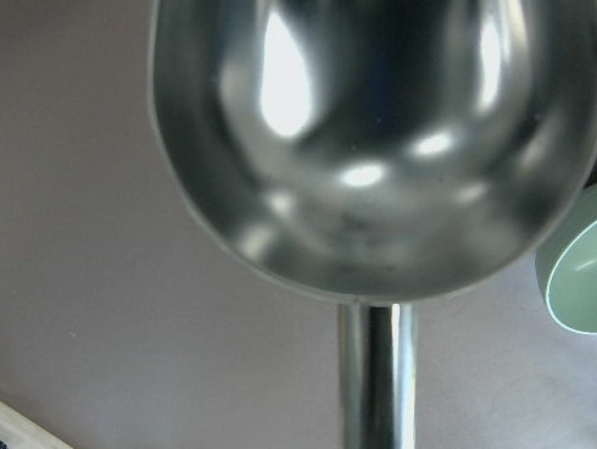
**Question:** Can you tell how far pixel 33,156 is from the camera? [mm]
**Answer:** About 343 mm.

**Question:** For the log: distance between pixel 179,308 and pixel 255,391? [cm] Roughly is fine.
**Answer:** It comes to 12 cm.

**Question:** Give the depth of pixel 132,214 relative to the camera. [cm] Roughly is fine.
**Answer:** Around 38 cm.

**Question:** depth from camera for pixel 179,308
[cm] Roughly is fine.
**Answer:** Maybe 43 cm.

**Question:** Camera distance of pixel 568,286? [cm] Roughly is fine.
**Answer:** I'd estimate 43 cm.

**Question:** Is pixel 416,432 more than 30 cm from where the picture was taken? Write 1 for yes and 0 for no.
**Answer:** 1

